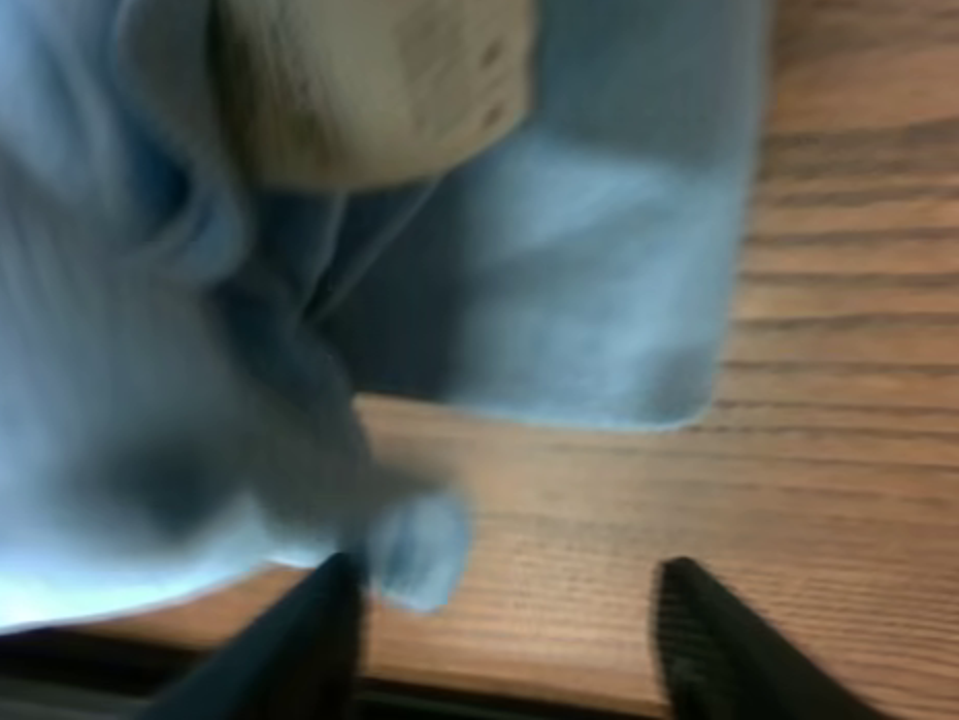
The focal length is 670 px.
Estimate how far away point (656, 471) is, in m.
0.146
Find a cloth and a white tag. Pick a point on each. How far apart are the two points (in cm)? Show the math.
Cloth: at (130, 318), depth ~ 8.2 cm
White tag: at (374, 67), depth ~ 8.0 cm
Gap in the image plane ~ 4.3 cm
Depth gap = 8.2 - 8.0 = 0.2 cm
Straight-line distance = sqrt(gap in the image plane**2 + depth gap**2) = sqrt(4.3**2 + 0.2**2) = 4.3 cm
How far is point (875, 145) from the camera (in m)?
0.099
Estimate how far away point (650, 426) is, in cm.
13.7
